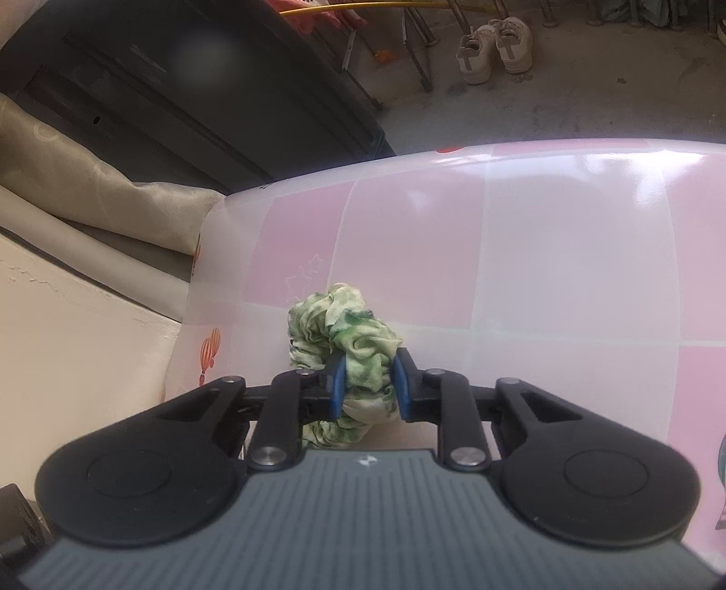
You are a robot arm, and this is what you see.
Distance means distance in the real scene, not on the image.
(1) Between pixel <426, 126> and pixel <158, 262>, what's the distance?
Solution: 74.7 cm.
(2) Between pixel <505, 361> and pixel <123, 193>, what's the distance?
Solution: 35.1 cm.
(3) Between pixel <246, 40> and pixel <120, 346>, what's the distance?
Solution: 46.7 cm.
(4) how far away is pixel <426, 126> from the camera in this shot
Solution: 83.9 cm.
(5) In this picture, how far from the camera is pixel <505, 361>?
Solution: 13.8 cm.
